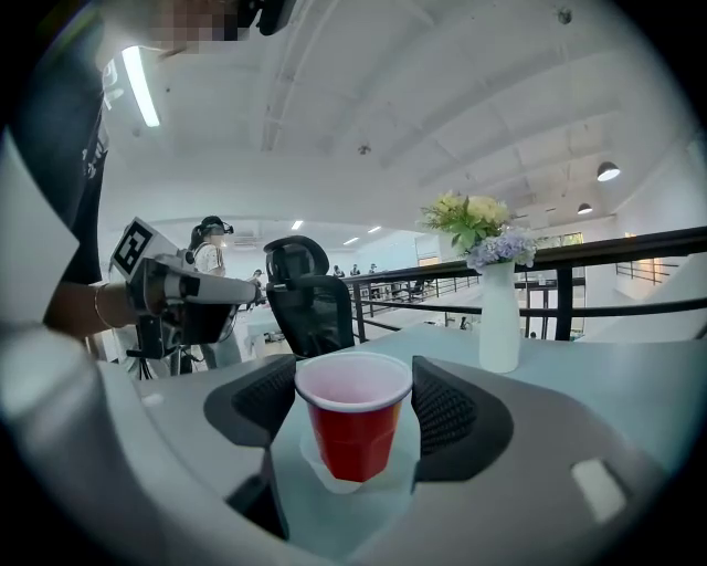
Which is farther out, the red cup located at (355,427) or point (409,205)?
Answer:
point (409,205)
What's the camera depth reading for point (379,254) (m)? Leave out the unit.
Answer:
5.28
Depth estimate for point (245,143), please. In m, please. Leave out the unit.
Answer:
2.09
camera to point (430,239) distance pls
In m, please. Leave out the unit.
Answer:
5.08
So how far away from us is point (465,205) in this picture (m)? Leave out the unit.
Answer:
0.27
